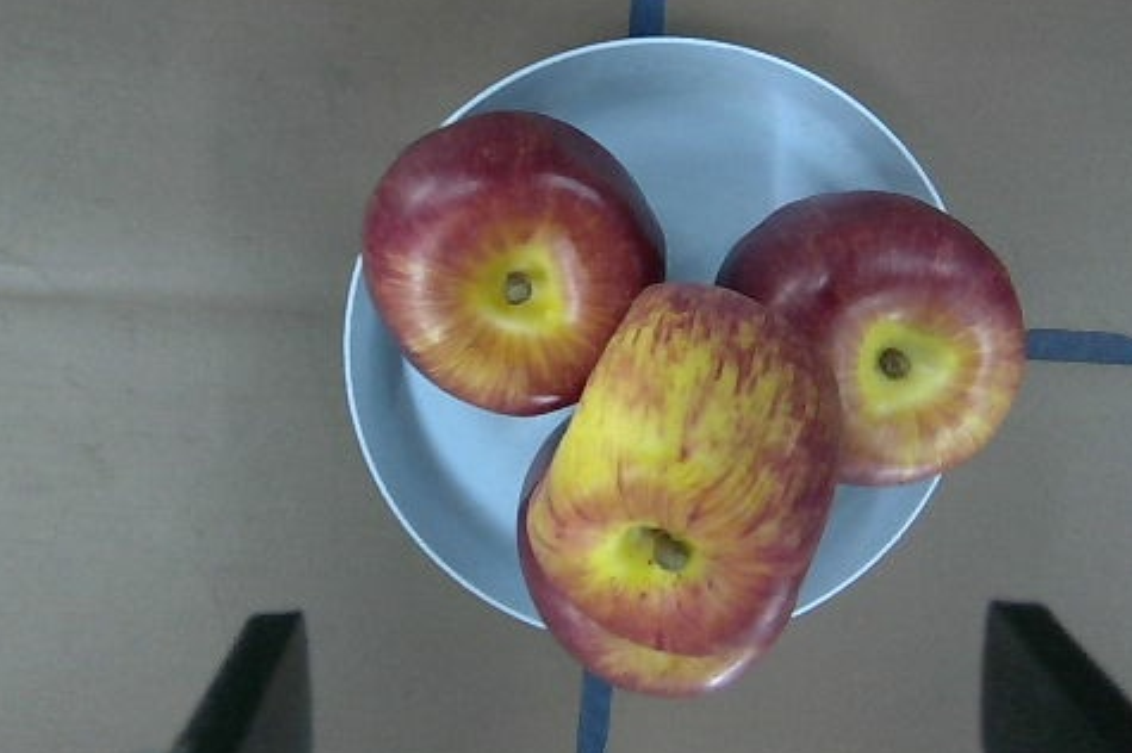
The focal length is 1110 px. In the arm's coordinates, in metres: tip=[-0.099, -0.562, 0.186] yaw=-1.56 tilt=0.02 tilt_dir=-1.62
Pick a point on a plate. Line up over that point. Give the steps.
Plate: at (725, 132)
Spot straight below the gripper: (617, 510)
Gap right in the picture ≈ 0.040 m
Gap up in the picture ≈ 0.071 m
Picture right, in the arm's axes = (cos(yaw), sin(yaw)) = (cos(-1.56), sin(-1.56)) = (0.011, -1.000)
Picture up, in the arm's axes = (-sin(yaw), cos(yaw)) = (1.000, 0.011)
Move = gap right × picture right + gap up × picture up = 0.040 × (0.011, -1.000) + 0.071 × (1.000, 0.011) = (0.071, -0.039) m
New position = tip + move = (-0.099, -0.562) + (0.071, -0.039) = (-0.028, -0.601) m
Length of the move = √(0.071² + (-0.039)²) = 0.081 m
Lined up to begin with (within 0.02 m)? 0.081 ≥ 0.02, so no
